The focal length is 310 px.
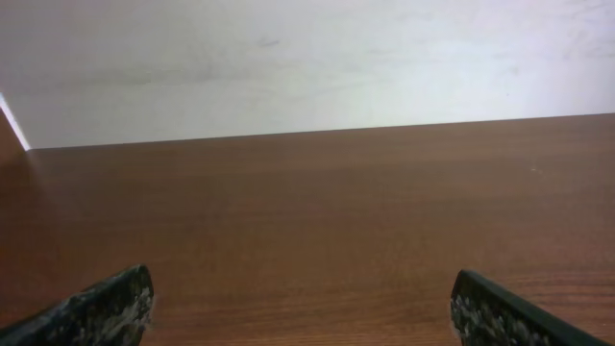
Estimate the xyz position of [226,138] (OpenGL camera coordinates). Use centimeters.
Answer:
(-16.5, 7.0, -62.8)

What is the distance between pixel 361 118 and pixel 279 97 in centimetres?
16.7

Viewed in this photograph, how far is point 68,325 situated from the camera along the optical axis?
6.1 centimetres

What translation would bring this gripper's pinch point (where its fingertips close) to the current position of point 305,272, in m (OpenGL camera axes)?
(-0.002, -0.067, -0.222)

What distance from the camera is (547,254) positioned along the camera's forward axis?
31.7 cm

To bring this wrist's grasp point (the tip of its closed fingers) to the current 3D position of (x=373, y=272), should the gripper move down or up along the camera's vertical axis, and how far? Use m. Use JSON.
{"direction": "down", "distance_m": 0.065}

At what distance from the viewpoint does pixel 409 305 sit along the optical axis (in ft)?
0.910

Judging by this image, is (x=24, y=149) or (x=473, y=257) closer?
(x=473, y=257)

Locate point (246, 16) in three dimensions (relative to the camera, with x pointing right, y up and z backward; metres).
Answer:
(-0.104, 0.265, -0.525)

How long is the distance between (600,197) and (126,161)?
2.376 feet

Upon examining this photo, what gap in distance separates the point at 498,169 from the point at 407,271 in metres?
0.263

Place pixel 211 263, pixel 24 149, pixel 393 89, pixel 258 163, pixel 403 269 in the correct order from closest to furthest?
pixel 403 269, pixel 211 263, pixel 258 163, pixel 393 89, pixel 24 149

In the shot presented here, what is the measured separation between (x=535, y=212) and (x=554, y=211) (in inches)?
0.92

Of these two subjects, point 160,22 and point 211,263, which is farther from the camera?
point 160,22

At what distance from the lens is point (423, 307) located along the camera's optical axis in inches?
10.81

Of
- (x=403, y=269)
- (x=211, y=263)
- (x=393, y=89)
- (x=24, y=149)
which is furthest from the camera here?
(x=24, y=149)

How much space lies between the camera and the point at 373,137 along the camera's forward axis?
0.590 metres

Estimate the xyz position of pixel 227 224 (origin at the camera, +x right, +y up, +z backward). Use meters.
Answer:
(-0.101, -0.064, -0.391)

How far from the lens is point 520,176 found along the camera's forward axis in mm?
445

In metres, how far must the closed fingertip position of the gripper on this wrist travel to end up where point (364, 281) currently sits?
0.227

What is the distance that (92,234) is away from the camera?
38.8 cm

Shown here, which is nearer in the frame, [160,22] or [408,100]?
[160,22]

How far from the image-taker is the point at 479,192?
0.417m

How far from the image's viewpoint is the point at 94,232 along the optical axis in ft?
1.291

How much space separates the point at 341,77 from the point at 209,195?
319 mm

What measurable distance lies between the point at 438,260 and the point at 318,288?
0.128 meters

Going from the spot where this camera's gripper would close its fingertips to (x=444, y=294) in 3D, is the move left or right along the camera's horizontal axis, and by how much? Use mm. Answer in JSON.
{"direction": "right", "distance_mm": 126}
